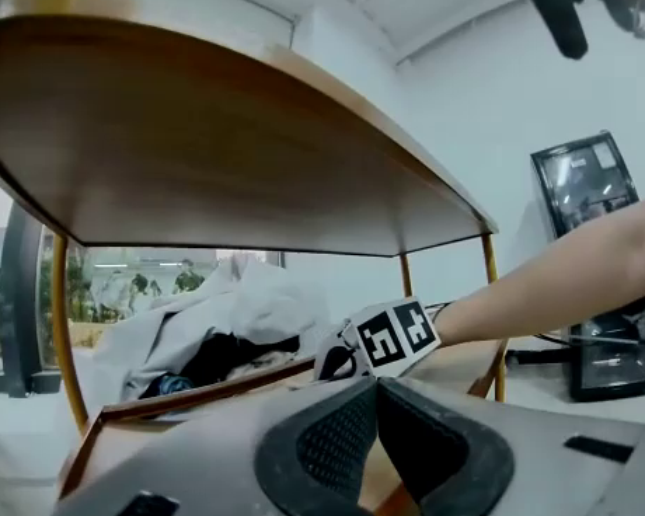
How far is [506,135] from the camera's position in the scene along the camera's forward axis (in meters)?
0.910

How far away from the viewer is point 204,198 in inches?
6.58

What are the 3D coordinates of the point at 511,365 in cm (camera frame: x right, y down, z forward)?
(105.6, 61.6, 81.2)

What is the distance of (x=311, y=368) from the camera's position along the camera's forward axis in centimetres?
36.1

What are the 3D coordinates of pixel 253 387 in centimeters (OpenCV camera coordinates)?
(-11.5, 19.6, 29.5)

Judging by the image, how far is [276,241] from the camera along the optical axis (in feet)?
1.070

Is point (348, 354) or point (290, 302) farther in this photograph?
point (290, 302)

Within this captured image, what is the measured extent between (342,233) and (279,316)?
0.277 meters

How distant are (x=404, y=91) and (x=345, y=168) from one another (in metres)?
2.002

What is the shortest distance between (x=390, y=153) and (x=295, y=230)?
180mm

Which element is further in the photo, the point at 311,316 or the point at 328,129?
the point at 311,316

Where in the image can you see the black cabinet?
[617,363]

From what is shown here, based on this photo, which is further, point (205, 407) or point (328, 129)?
point (205, 407)

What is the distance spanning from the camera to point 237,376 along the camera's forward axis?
41.0cm

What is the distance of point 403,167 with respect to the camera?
13.5 centimetres

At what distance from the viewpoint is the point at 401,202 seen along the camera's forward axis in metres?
0.200

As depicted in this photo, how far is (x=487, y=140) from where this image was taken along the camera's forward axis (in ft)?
3.302

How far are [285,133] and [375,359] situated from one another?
0.212m
